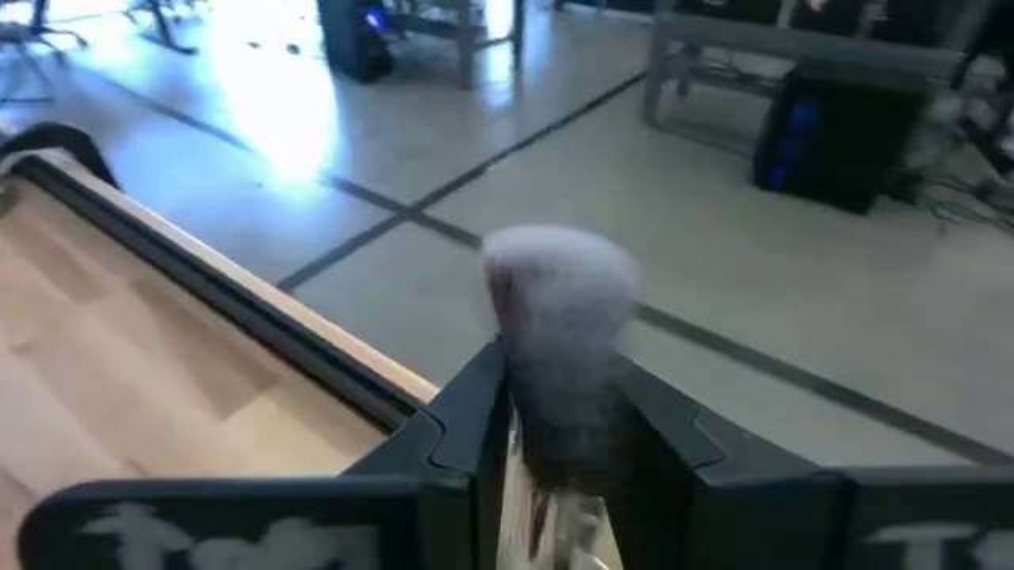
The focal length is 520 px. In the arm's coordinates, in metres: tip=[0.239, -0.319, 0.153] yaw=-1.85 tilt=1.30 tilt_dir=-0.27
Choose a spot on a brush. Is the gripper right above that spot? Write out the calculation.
Brush: at (561, 274)
Where the gripper would land: (554, 367)
Offset right in the image ~ 0.000 m
Offset up in the image ~ 0.000 m
Image right, in the arm's axes = (cos(yaw), sin(yaw)) = (cos(-1.85), sin(-1.85)) = (-0.276, -0.961)
Image up, in the arm's axes = (-sin(yaw), cos(yaw)) = (0.961, -0.276)
Move = offset right * image right + offset up * image up = 0.000 * (-0.276, -0.961) + 0.000 * (0.961, -0.276) = (0.000, 0.000) m
New position = tip + move = (0.239, -0.319) + (0.000, 0.000) = (0.239, -0.319) m
Length of the move = sqrt(0.000**2 + 0.000**2) = 0.000 m
Lined up (within 0.02 m)? 0.000 < 0.02, so yes
